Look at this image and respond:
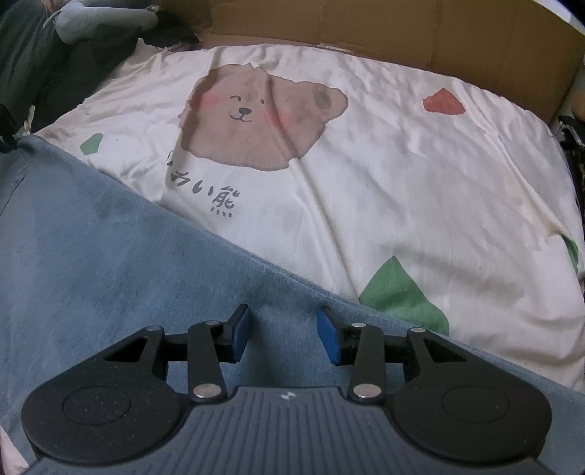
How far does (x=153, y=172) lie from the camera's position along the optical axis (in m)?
0.22

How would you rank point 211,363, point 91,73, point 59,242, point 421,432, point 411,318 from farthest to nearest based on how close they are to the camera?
point 91,73, point 59,242, point 411,318, point 211,363, point 421,432

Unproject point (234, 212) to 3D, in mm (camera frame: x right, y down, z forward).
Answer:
(-40, -26, 201)

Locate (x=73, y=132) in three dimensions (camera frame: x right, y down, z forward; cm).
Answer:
(-33.4, -17.8, 29.1)

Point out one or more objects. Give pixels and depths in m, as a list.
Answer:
- sheet [402, 182]: 0.210 m
- cardboard wall [402, 29]: 0.301 m

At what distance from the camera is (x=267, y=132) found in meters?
0.25

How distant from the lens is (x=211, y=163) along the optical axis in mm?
227

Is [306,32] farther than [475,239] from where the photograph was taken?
Yes

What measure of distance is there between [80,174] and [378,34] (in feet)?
1.59

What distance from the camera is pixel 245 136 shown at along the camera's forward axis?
9.65 inches

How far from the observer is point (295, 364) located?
140mm

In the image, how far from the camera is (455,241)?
17.7cm

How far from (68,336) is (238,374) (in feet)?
0.47

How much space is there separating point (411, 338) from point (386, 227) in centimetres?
11.8

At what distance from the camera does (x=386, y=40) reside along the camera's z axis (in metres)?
0.34

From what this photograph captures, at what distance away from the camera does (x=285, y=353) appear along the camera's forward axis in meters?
0.14

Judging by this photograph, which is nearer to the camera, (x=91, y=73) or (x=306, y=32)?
(x=91, y=73)

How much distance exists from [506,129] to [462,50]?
151mm
